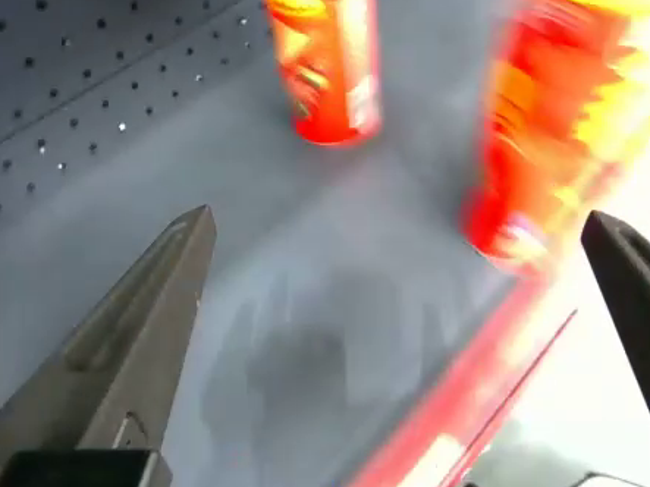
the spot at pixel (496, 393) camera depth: 25.9 centimetres
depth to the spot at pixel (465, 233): 30.3 centimetres
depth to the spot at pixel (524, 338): 26.2 centimetres
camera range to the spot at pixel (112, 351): 8.3 centimetres
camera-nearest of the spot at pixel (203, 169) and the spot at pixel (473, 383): the spot at pixel (473, 383)
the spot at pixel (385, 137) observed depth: 36.5 centimetres
